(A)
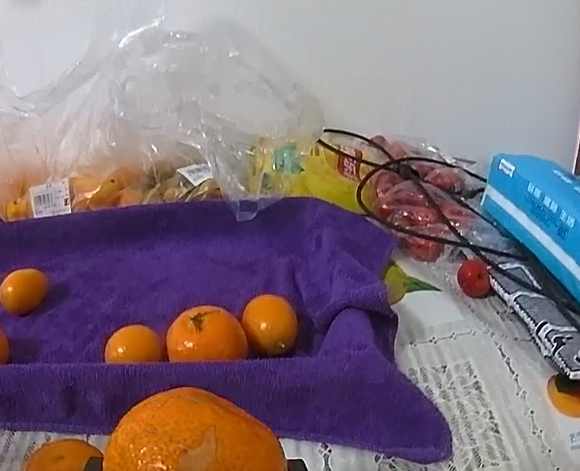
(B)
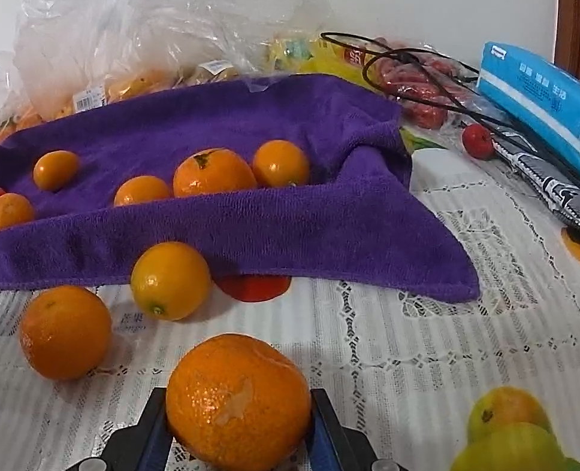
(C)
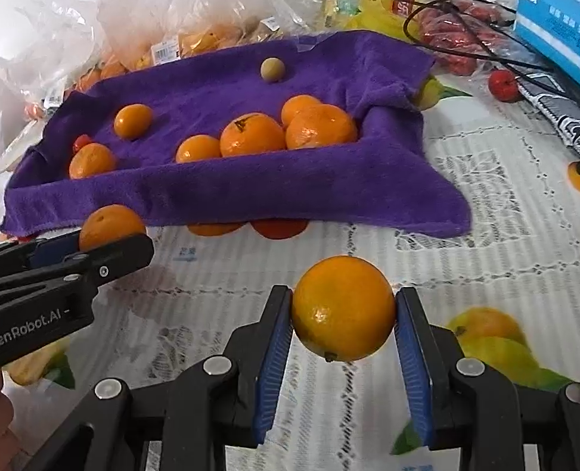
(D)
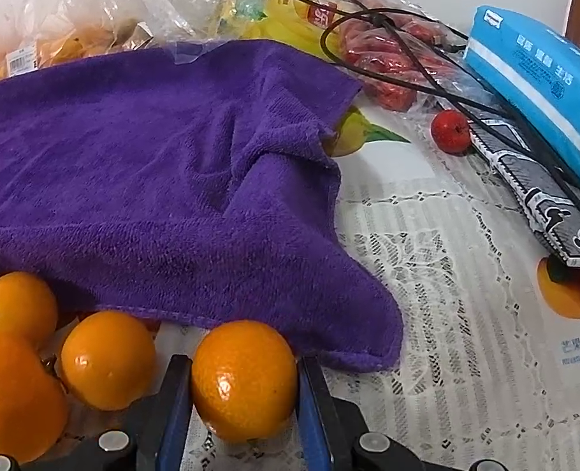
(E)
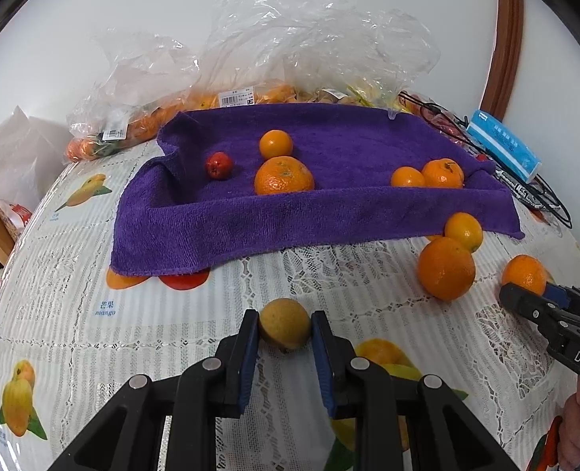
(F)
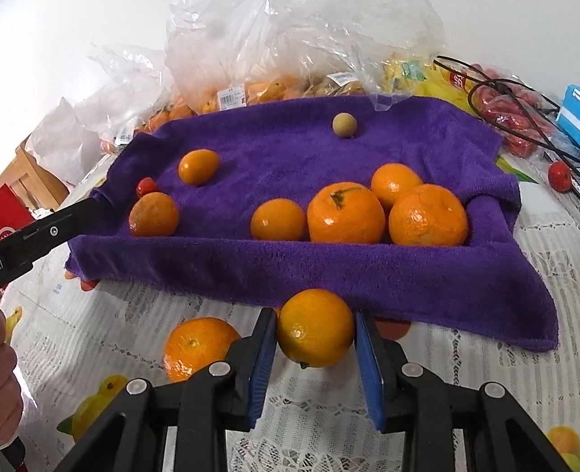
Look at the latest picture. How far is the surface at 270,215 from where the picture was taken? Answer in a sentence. The distance between the lens and the surface at 270,215 is 160 millimeters.
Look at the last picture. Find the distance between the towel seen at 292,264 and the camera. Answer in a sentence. From where the picture was taken, the towel seen at 292,264 is about 132 millimeters away.
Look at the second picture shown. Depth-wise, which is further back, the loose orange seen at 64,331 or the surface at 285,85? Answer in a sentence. As for the loose orange seen at 64,331 and the surface at 285,85, the farther away is the surface at 285,85.
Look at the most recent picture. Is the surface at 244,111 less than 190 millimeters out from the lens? No
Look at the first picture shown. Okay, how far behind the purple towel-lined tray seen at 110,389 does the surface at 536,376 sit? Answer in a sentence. From the viewpoint, the surface at 536,376 is farther than the purple towel-lined tray seen at 110,389 by approximately 47 millimeters.
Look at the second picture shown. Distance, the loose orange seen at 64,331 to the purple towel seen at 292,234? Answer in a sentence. From the loose orange seen at 64,331 to the purple towel seen at 292,234 it is 102 millimeters.
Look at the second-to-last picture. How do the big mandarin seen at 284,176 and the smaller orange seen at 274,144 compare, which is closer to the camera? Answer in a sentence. The big mandarin seen at 284,176 and the smaller orange seen at 274,144 differ in depth, and the closer of them is the big mandarin.
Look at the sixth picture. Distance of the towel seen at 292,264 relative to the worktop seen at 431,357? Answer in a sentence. Going straight from the worktop seen at 431,357 to the towel seen at 292,264 covers 82 millimeters.
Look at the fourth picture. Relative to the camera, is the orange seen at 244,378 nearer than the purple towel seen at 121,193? Yes
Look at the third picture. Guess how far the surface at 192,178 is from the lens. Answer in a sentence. The z-distance from the camera to the surface at 192,178 is 213 millimeters.
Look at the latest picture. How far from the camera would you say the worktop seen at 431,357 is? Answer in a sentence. From the lens, the worktop seen at 431,357 is about 112 millimeters away.
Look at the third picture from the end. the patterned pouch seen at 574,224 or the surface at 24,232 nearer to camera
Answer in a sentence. Between the patterned pouch seen at 574,224 and the surface at 24,232, the one more in the foreground is the surface at 24,232.
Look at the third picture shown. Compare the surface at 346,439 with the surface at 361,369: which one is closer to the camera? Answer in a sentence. Looking at the surface at 346,439 and the surface at 361,369, what sits nearer the lens is the surface at 346,439.
